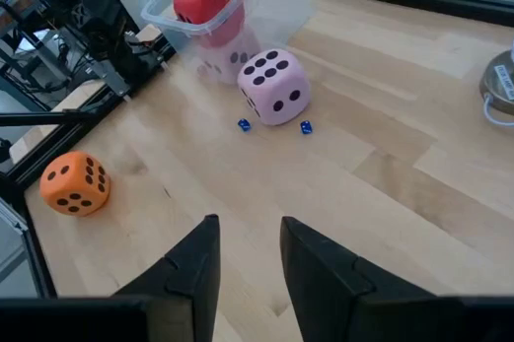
Keeping the gripper fixed, to line up with it the pink die at (274, 84) would have to be pushed in this view to the left.
Looking at the small blue die at (307, 128), you'd find the gripper off to the left in this shot.
